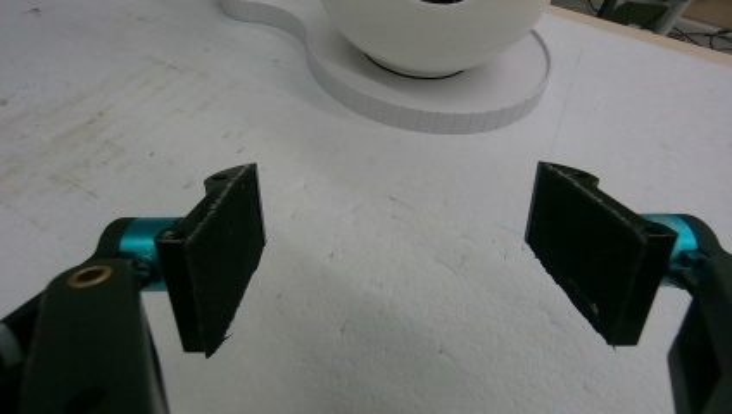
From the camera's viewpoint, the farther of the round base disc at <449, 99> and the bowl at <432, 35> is the round base disc.
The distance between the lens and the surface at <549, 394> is 13.1 cm.
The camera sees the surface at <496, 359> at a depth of 13.8 cm.
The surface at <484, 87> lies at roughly 22.8 cm from the camera.
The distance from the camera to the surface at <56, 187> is 17.4 cm.
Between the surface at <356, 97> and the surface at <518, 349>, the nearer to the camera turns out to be the surface at <518, 349>.
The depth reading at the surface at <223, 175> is 9.9 cm.
